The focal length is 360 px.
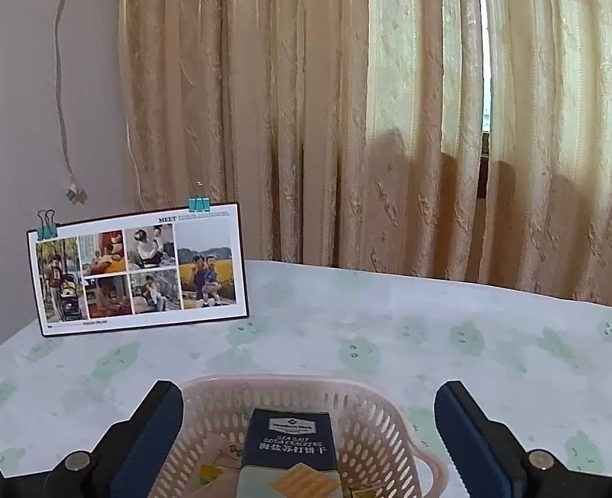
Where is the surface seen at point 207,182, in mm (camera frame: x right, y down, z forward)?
(-273, -187, 977)

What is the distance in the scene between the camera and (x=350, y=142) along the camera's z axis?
2.697 feet

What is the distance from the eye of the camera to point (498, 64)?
690mm

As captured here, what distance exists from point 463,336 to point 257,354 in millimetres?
240

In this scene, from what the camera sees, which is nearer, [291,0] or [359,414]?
[359,414]

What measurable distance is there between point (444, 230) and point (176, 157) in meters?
0.809

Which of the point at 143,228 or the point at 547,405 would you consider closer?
the point at 547,405

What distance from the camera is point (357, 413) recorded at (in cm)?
22.4

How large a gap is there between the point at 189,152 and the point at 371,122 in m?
0.536

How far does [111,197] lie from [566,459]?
1.268 m

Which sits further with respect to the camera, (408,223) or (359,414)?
(408,223)

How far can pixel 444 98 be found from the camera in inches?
29.39

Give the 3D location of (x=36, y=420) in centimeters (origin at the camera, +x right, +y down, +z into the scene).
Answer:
(-26.6, 15.8, 25.2)

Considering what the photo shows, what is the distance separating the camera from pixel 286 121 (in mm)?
874

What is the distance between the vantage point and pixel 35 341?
1.227 feet

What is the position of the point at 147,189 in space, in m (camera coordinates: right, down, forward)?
(-0.524, -0.208, 1.121)

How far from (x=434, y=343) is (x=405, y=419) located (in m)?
0.206

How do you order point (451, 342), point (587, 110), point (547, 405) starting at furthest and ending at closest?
point (587, 110) > point (451, 342) > point (547, 405)

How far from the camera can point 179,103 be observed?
39.15 inches

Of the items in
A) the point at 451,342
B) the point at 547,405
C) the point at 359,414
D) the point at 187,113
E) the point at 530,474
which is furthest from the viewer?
the point at 187,113

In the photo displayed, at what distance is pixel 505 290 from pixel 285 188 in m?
0.630

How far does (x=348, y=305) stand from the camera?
0.464 meters

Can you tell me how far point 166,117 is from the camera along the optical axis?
40.25 inches
